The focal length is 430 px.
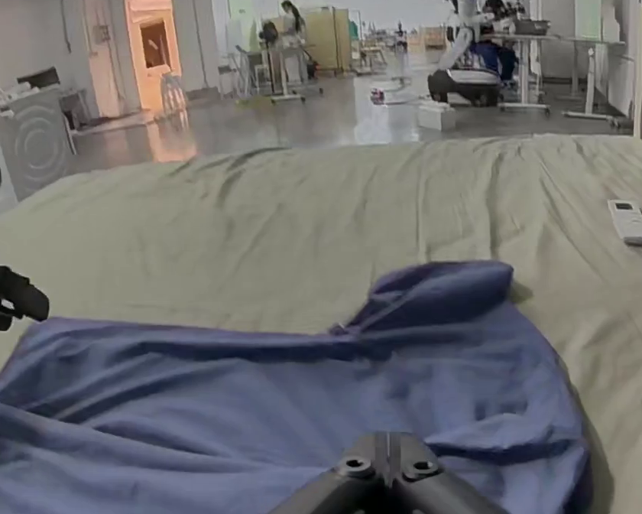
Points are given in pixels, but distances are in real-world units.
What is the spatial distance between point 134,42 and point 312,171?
7765 mm

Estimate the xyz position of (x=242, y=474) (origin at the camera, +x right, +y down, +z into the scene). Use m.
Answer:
(-0.066, 0.168, 0.311)

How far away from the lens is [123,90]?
727.7cm

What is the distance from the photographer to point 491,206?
2.208 ft

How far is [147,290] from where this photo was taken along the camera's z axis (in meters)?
0.594

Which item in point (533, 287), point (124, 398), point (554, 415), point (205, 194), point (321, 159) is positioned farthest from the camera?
point (321, 159)

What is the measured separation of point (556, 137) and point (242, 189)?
81.3 centimetres

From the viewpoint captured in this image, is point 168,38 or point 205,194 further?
point 168,38

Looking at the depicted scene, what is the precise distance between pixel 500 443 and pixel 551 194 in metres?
0.549

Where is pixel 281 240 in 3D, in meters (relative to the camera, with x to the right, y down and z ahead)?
(-0.062, -0.025, 0.676)

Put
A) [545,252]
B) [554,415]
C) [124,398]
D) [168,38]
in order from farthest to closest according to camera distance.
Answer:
[168,38] > [545,252] > [124,398] > [554,415]

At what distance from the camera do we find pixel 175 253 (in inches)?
27.26

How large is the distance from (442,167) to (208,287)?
0.560m

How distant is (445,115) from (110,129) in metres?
5.395

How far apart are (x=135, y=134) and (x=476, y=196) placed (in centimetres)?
574.0

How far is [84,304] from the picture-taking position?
1.925ft

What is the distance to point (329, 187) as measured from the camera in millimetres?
861

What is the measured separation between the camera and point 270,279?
575 millimetres

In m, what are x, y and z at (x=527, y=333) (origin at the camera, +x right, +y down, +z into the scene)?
(0.198, 0.076, 0.382)

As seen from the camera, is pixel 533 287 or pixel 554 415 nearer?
pixel 554 415

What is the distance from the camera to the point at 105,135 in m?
5.824

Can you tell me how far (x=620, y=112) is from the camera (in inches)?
122.83
